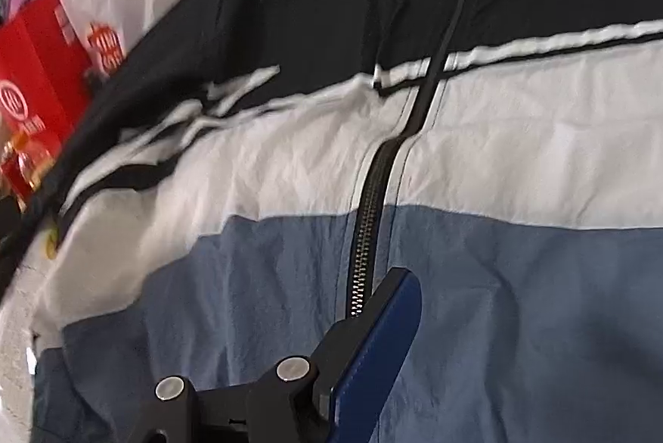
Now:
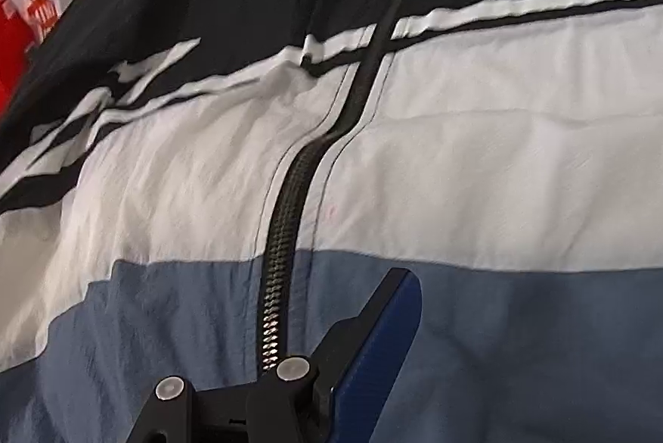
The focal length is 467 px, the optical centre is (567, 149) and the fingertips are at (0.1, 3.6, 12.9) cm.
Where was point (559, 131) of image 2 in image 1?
[574, 131]
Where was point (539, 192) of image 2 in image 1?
[559, 171]
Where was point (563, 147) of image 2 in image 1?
[577, 141]
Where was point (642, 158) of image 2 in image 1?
[636, 149]
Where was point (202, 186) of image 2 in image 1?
[305, 166]
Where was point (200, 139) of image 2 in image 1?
[296, 136]
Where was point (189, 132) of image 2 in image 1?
[287, 131]
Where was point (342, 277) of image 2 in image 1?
[416, 224]
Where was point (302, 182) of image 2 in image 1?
[385, 164]
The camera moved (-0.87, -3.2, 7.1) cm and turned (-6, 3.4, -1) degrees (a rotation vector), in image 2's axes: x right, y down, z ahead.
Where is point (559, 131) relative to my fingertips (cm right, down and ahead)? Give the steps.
Same point in image 1: (574, 131)
Lens distortion: small
With the camera's turn undone = (574, 131) rotated by (6, -3.4, 1) degrees = (547, 81)
Parallax in y = 81 − 131 = -50 px
Pixels from centre = 81 − 149 = -68 px
Depth = (focal length × move down − pixels from centre × move ahead) / parallax = (467 × (-3.2) − (-68) × 7.1) / (-50) = (-1494.4 − (-482.8)) / (-50) = -1011.6 / (-50) = 20.2 cm
Right of the camera = (x − centre x) × depth / focal length = (559 − 567) × 20.2 / 467 = -0.3 cm
Down from the camera = (y − centre y) × depth / focal length = (131 − 149) × 20.2 / 467 = -0.8 cm
Offset = (right, down, depth) − fingertips = (-0.3, -0.8, 20.2) − (0.1, 3.6, 12.9) = (-0.4, -4.4, 7.3) cm
Between the fingers? no
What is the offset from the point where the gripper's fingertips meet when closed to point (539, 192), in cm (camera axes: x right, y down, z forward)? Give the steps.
Same point in image 1: (559, 171)
Lens distortion: small
With the camera's turn undone = (559, 171) rotated by (6, -3.4, 1) degrees = (531, 122)
Parallax in y = 122 − 192 = -70 px
Pixels from centre = 122 − 149 = -27 px
Depth = (focal length × move down − pixels from centre × move ahead) / parallax = (467 × (-3.2) − (-27) × 7.1) / (-70) = (-1494.4 − (-191.7)) / (-70) = -1302.7 / (-70) = 18.6 cm
Right of the camera = (x − centre x) × depth / focal length = (539 − 567) × 18.6 / 467 = -1.1 cm
Down from the camera = (y − centre y) × depth / focal length = (192 − 149) × 18.6 / 467 = 1.7 cm
Offset = (right, down, depth) − fingertips = (-1.1, 1.7, 18.6) − (0.1, 3.6, 12.9) = (-1.2, -1.9, 5.7) cm
Between the fingers? no
